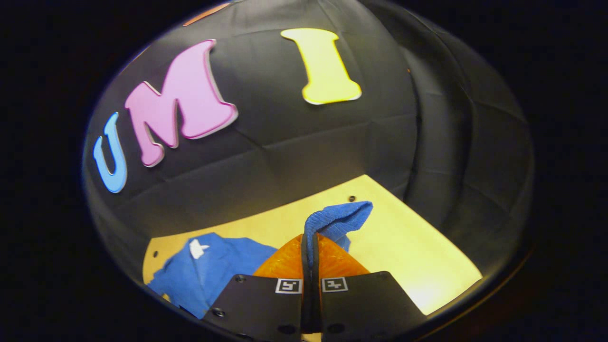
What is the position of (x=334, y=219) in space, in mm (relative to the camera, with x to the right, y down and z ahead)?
(31, 55, 157)

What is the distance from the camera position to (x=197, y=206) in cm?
40.9

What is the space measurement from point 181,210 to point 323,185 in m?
0.523

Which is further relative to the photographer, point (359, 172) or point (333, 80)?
point (359, 172)

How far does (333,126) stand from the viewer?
0.379 meters

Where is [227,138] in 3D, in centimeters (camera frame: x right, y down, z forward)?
(-18.9, -10.0, 32.7)

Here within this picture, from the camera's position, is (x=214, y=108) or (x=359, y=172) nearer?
(x=214, y=108)

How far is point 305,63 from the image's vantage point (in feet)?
0.871

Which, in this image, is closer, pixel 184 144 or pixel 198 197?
pixel 184 144

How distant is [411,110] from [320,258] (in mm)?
611

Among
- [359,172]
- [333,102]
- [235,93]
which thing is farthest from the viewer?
[359,172]

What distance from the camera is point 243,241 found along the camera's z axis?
36.2 cm

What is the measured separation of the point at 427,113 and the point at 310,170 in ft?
1.770

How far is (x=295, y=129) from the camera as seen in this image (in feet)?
1.181

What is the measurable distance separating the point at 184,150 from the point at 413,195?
37.33 inches

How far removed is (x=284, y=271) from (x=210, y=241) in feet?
1.524

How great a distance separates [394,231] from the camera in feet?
0.891

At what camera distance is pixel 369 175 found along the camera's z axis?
1.697 ft

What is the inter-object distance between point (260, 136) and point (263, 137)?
10 mm

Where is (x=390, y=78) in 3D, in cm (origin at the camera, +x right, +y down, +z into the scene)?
(27.6, -35.2, 33.6)

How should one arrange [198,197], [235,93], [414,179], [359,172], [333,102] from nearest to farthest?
[235,93] < [333,102] < [198,197] < [359,172] < [414,179]

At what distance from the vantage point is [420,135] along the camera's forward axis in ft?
1.574

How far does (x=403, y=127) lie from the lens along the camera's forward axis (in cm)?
44.8
